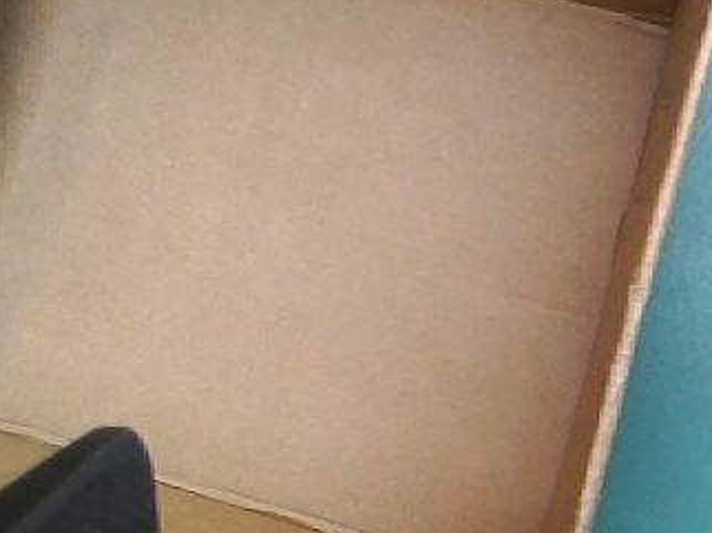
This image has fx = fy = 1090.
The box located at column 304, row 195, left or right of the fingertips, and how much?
Just about 0.069 metres to the left.

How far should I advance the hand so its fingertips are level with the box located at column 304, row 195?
Something like 0.219 metres.

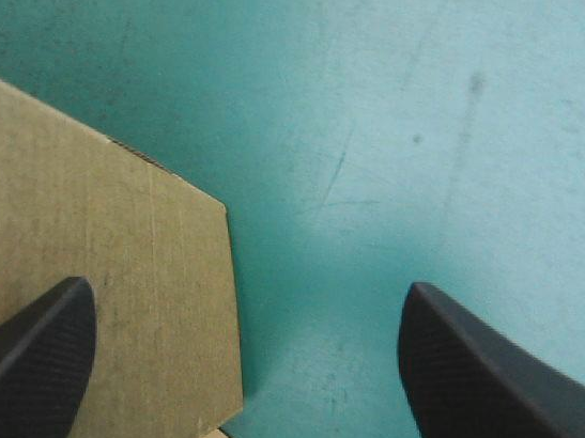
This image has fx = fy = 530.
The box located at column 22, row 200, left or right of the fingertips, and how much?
Just about 0.051 metres to the left.

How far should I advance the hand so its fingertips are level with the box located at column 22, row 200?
Something like 0.007 metres.

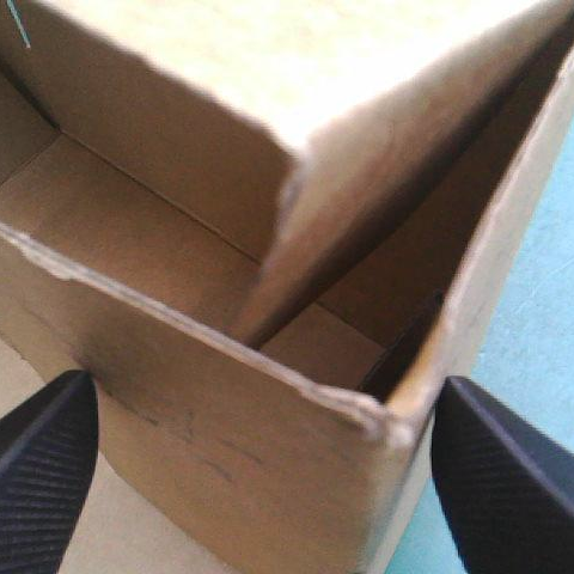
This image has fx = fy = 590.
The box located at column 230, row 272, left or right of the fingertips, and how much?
Just about 0.016 metres to the left.

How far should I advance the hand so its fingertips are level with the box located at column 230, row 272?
Something like 0.161 metres.

